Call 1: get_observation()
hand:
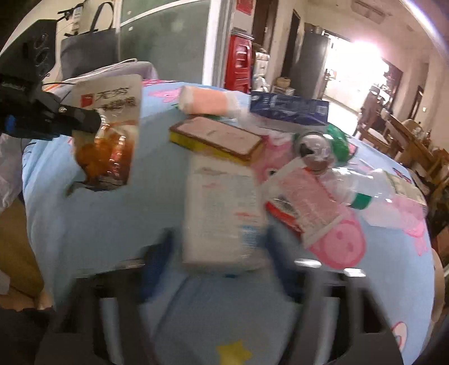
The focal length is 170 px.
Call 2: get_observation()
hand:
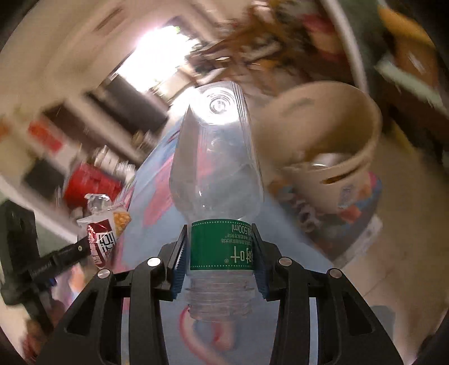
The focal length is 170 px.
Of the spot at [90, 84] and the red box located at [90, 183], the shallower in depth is the red box located at [90, 183].
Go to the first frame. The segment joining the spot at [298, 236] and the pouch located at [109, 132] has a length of 18.9 cm.
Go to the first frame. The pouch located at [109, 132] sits 11.3 cm from the camera.
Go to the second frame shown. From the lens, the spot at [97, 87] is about 284.1 cm away.
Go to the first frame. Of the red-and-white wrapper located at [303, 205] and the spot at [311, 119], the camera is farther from the spot at [311, 119].
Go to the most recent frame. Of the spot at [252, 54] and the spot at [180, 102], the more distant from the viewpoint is the spot at [180, 102].
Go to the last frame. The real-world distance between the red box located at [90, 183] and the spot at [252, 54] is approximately 199.4 cm.
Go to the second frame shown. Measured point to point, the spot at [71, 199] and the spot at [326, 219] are 172.4 cm apart.
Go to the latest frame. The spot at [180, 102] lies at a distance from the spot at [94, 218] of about 454.6 cm.
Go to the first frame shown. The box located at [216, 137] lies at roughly 20.3 cm from the camera.
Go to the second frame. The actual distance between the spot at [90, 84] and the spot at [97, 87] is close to 26.0 cm.
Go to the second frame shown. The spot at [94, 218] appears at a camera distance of 14.5 cm.
